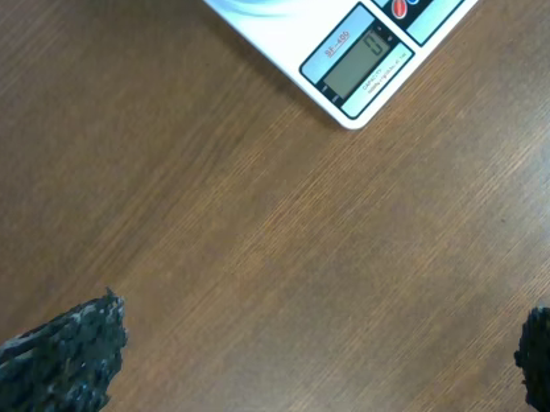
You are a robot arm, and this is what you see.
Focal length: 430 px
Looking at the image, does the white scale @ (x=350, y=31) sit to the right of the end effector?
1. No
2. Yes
2.
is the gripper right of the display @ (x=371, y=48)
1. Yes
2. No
2.
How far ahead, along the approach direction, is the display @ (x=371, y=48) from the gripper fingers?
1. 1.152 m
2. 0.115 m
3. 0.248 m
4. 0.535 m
3.
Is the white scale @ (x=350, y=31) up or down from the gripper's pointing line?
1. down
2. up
2.
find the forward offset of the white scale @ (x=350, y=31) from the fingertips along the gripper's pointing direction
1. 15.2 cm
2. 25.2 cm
2.
